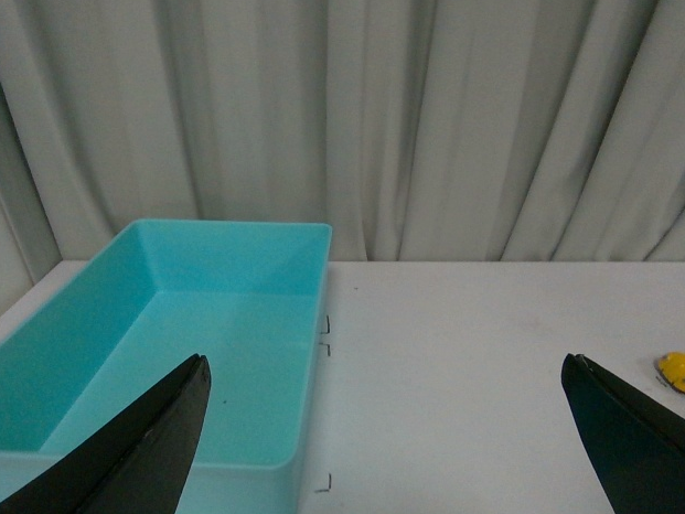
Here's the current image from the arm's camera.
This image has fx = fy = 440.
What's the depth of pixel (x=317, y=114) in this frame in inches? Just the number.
20.6
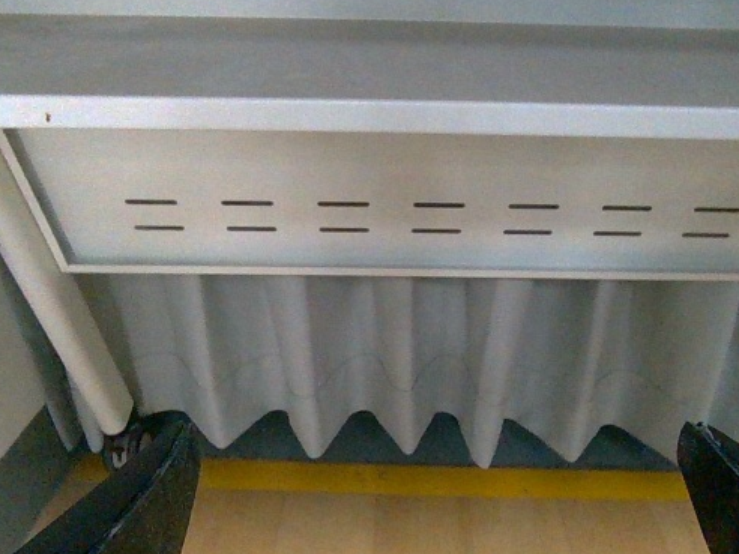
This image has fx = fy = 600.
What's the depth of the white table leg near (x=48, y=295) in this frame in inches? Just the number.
21.9
